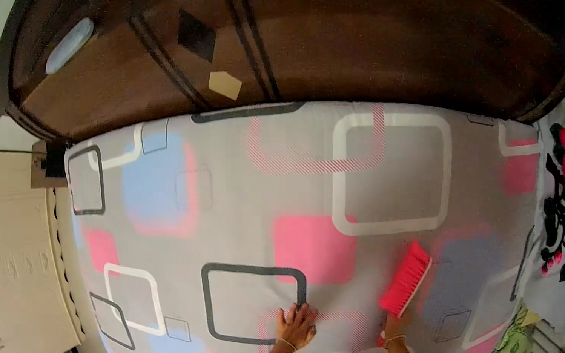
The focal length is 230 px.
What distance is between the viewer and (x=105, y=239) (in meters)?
0.619

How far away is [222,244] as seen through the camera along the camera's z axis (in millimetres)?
549

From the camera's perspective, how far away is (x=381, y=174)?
18.50 inches

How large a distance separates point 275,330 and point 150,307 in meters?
0.421

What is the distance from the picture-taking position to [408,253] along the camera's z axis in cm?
44.7

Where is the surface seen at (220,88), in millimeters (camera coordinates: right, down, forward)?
(-133, -196, 473)

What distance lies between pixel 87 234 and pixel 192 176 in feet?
1.900

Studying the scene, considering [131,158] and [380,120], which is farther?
[131,158]

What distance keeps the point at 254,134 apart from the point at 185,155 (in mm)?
187

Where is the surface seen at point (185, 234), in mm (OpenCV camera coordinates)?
(-257, 151, 563)

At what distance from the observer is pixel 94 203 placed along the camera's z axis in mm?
623

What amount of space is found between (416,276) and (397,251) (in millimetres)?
82

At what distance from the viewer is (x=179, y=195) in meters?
0.559

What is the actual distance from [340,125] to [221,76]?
0.881ft

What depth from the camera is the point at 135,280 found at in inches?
23.32

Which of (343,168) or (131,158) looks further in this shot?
(131,158)

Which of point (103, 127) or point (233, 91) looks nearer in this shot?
point (233, 91)

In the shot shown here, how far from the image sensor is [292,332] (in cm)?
51.9

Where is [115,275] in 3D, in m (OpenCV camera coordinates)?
(-0.587, 0.341, 0.603)

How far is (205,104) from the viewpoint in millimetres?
524

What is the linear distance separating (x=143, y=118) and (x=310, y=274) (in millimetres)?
601
